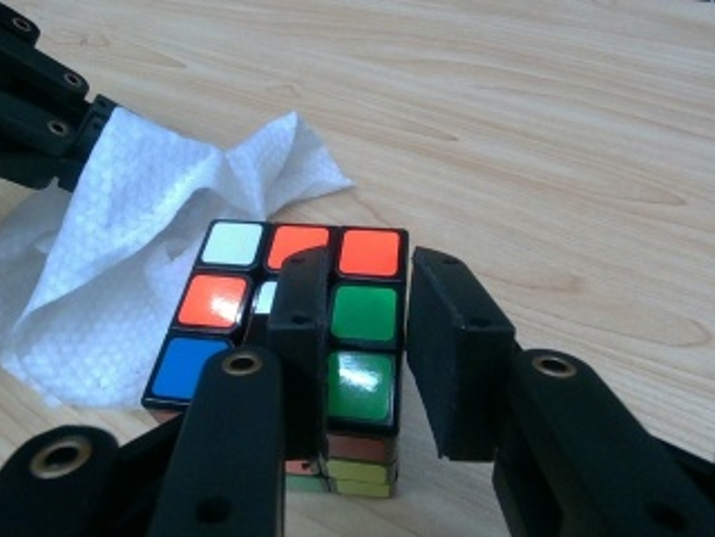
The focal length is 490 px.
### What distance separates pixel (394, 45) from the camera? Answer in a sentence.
From the lens, pixel (394, 45) is about 298 mm away.

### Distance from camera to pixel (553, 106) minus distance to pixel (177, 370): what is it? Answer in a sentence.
The additional distance from the camera to pixel (553, 106), beyond pixel (177, 370), is 166 mm.

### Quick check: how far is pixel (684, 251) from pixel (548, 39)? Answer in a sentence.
The distance of pixel (684, 251) from pixel (548, 39) is about 165 mm.

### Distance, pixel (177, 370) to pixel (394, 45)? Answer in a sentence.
Pixel (394, 45) lies at a distance from pixel (177, 370) of about 267 mm.

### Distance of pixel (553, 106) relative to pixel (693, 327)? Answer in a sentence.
The distance from pixel (693, 327) to pixel (553, 106) is 132 mm.

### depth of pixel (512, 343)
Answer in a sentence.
Along the camera's viewing axis, pixel (512, 343) is 74 mm out.

